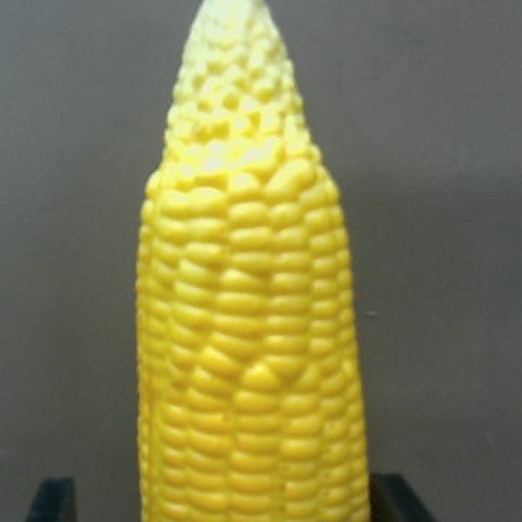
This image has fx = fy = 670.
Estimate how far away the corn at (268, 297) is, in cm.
11.9
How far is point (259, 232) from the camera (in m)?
0.110
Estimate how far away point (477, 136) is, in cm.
14.5
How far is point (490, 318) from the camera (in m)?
0.153
